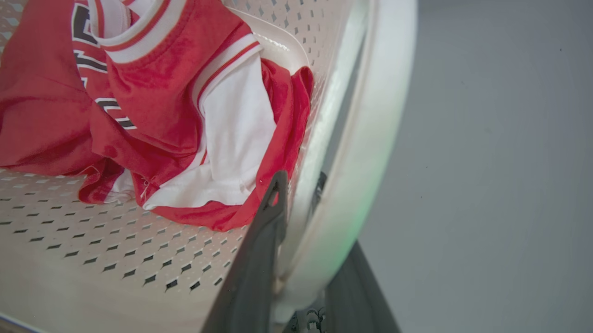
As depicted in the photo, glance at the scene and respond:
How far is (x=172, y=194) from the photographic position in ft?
0.691
